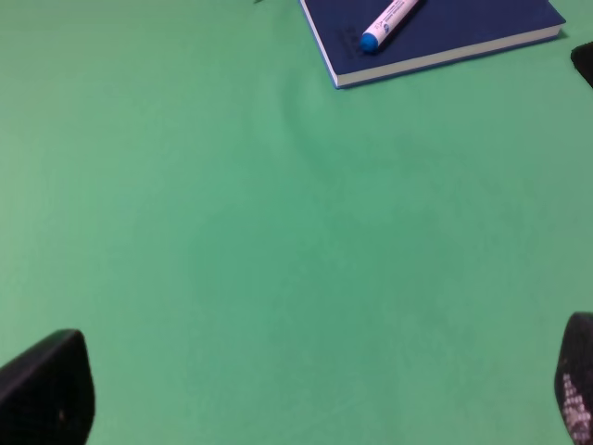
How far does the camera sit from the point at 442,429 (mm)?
Approximately 337mm.

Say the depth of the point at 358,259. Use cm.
Approximately 39.9cm.

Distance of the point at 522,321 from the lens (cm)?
Approximately 37.2cm.

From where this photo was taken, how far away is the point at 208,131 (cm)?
Approximately 46.6cm.

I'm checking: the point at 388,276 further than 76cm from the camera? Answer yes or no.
No.

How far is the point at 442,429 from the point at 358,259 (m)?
Approximately 0.122m.

